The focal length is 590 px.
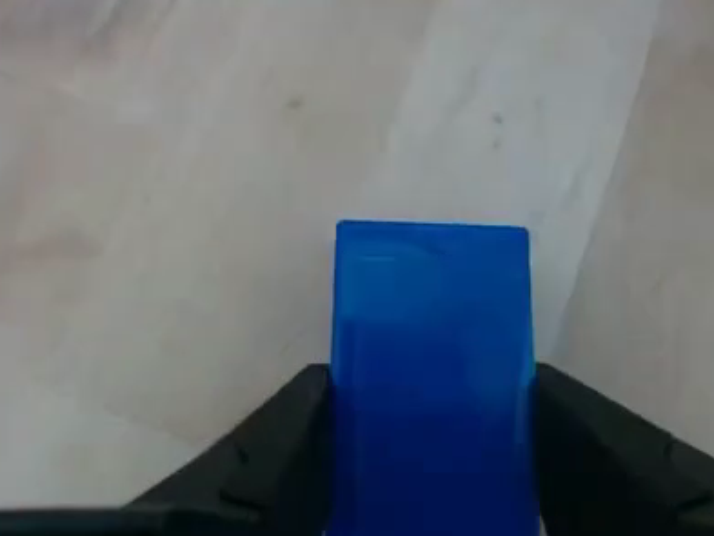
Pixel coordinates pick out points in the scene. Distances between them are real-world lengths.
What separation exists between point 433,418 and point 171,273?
61 millimetres

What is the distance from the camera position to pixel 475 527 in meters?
0.090

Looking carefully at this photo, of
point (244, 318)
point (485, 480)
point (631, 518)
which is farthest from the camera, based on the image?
point (244, 318)

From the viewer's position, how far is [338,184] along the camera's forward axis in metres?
0.123

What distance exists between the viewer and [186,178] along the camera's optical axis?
12.4 cm

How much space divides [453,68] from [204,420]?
90 millimetres

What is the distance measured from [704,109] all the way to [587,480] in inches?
3.56

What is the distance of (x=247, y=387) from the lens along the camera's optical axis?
11.4 centimetres

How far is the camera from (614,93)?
126 mm

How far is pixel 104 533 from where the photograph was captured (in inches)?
1.41

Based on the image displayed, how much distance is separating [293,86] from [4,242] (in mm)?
68

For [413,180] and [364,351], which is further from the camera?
[413,180]

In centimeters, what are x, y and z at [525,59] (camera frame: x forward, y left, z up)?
(12.8, -3.7, 4.5)

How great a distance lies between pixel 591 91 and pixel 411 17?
42mm

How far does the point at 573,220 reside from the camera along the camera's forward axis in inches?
4.73

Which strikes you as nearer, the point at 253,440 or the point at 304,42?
the point at 253,440

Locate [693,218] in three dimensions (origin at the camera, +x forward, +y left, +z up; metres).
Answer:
(0.119, -0.069, 0.010)

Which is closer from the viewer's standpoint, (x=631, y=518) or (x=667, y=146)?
(x=631, y=518)

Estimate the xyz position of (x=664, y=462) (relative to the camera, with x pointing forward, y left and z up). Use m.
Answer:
(0.068, -0.036, -0.023)

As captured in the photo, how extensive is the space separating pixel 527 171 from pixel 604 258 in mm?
24

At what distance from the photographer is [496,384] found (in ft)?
0.313

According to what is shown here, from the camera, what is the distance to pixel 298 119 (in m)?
0.126

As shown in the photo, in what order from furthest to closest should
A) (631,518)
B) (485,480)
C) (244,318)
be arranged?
(244,318), (485,480), (631,518)
